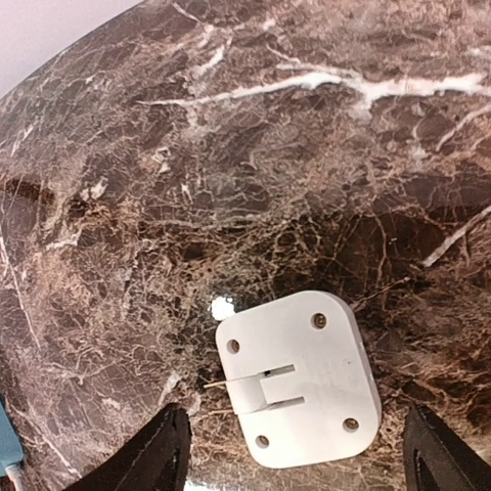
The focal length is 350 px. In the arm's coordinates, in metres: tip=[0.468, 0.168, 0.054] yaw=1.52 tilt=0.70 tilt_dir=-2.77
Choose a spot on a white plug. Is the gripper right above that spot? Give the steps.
White plug: pixel (300, 381)
Going straight down, the gripper lands at: (320, 403)
Gap right in the image ≈ -0.007 m
Gap up in the image ≈ 0.009 m
Image right, in the arm's axes = (cos(yaw), sin(yaw)) = (cos(1.52), sin(1.52)) = (0.051, 0.999)
Image up, in the arm's axes = (-sin(yaw), cos(yaw)) = (-0.999, 0.051)
Move = gap right * image right + gap up * image up = -0.007 * (0.051, 0.999) + 0.009 * (-0.999, 0.051) = (-0.009, -0.007) m
New position = tip + move = (0.468, 0.168) + (-0.009, -0.007) = (0.459, 0.161) m
Distance to move = sqrt((-0.009)^2 + (-0.007)^2) = 0.011 m
Lined up (within 0.02 m)? 0.011 < 0.02, so yes
